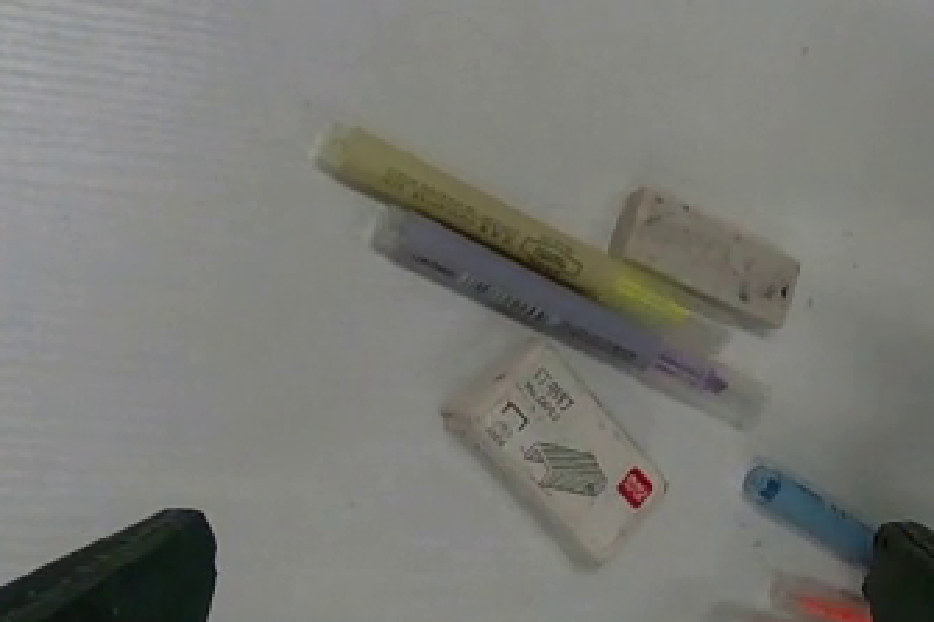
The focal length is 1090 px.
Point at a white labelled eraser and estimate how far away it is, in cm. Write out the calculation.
Location: (533, 422)
Edge pixels: (488, 374), (636, 526)
Size in the image = √((636 − 488)² + (526 − 374)²) = 212 px
Actual size ≈ 5.5 cm
Depth = focal length × actual size / size in the image = 1090 × 5.5 / 212 = 28.3 cm
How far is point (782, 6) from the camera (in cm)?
31.6
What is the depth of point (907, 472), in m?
0.341
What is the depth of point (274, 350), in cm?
25.7
